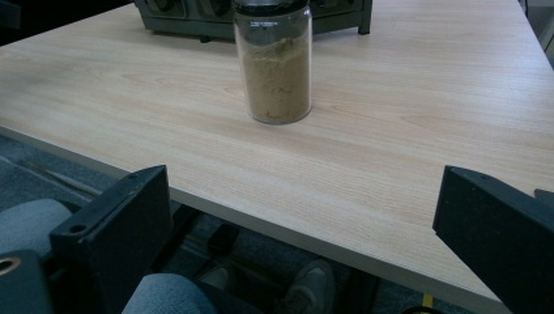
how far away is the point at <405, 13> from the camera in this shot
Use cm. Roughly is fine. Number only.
44
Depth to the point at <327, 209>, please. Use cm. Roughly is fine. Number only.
17
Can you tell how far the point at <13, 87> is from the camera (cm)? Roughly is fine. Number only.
36
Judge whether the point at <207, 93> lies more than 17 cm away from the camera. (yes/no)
Yes.
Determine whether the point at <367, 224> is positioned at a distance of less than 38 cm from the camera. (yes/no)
Yes.
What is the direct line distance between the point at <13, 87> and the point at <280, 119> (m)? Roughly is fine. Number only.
0.36
